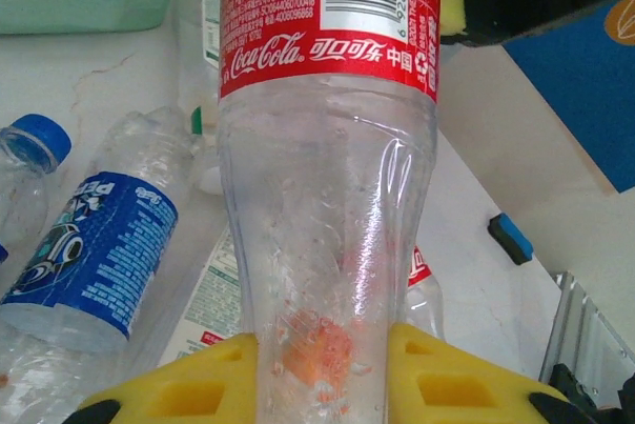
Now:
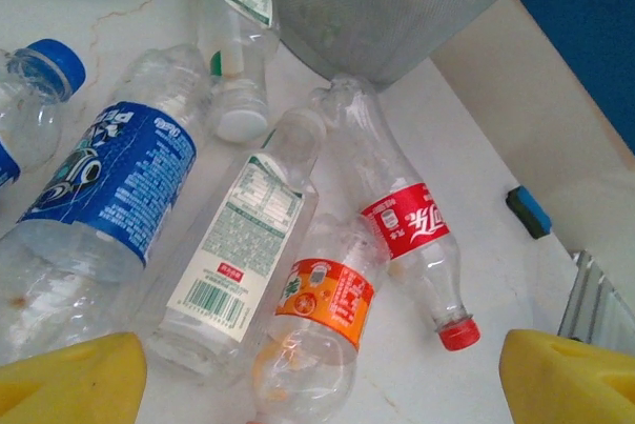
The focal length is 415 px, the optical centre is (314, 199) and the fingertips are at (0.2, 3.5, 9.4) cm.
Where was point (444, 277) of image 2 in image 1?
[427, 318]
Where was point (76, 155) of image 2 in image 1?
[57, 230]
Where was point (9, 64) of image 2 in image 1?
out of view
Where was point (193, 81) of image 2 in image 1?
[173, 144]
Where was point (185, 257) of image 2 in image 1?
[169, 327]
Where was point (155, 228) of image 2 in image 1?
[137, 300]
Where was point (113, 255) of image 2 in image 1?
[95, 332]
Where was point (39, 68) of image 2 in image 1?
[24, 145]
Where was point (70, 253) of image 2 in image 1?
[53, 333]
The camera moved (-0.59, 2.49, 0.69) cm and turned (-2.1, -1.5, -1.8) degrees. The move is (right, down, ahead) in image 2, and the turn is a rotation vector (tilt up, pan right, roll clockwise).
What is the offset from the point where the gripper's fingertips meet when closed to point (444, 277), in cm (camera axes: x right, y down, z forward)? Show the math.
Same point in image 1: (427, 318)
Lens distortion: small
With the camera's turn undone = (427, 318) rotated by (2.1, 1.5, 1.8) degrees = (434, 306)
Parallax in y = 306 - 277 = 29 px
Pixels from centre = 306 - 199 = 107 px
Depth = (focal length × move down - pixels from centre × move ahead) / parallax = (415 × 2.49 - 107 × 0.69) / 29 = (1033.35 - 73.83) / 29 = 959.52 / 29 = 33.1 cm
Right of the camera = (x - centre x) × depth / focal length = (444 - 314) × 33.1 / 415 = 10.4 cm
Down from the camera = (y - centre y) × depth / focal length = (277 - 199) × 33.1 / 415 = 6.2 cm
From the fingertips = (right, down, depth) - fingertips = (10.4, 6.2, 33.1) - (0.2, 3.5, 9.4) = (10.2, 2.7, 23.7) cm
Would the fingertips close on that exact spot? no
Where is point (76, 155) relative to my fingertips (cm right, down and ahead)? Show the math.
Same point in image 1: (57, 230)
Lens distortion: small
With the camera's turn undone = (57, 230) rotated by (2.1, 1.5, 1.8) degrees = (72, 207)
Parallax in y = 207 - 155 = 52 px
Pixels from centre = 207 - 199 = 8 px
Depth = (focal length × move down - pixels from centre × move ahead) / parallax = (415 × 2.49 - 8 × 0.69) / 52 = (1033.35 - 5.52) / 52 = 1027.83 / 52 = 19.8 cm
Right of the camera ≈ -11.5 cm
Down from the camera ≈ -2.1 cm
From the fingertips = (right, down, depth) - fingertips = (-11.5, -2.1, 19.8) - (0.2, 3.5, 9.4) = (-11.7, -5.6, 10.4) cm
Would the fingertips close on that exact spot? no
